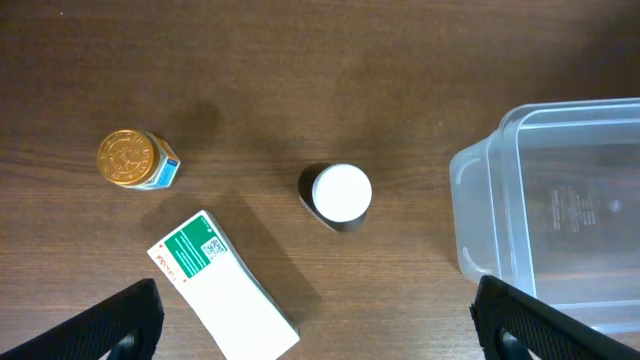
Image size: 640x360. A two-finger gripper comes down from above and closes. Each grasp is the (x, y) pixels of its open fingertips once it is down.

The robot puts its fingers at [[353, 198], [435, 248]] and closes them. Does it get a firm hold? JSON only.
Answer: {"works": false, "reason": "finger_hits_object"}

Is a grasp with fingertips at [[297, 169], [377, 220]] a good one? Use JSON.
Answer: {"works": true}

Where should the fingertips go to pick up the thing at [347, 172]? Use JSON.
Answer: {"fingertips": [[312, 160], [362, 234]]}

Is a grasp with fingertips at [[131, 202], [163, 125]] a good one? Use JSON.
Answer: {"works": true}

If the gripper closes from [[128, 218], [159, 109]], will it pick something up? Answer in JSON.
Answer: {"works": true}

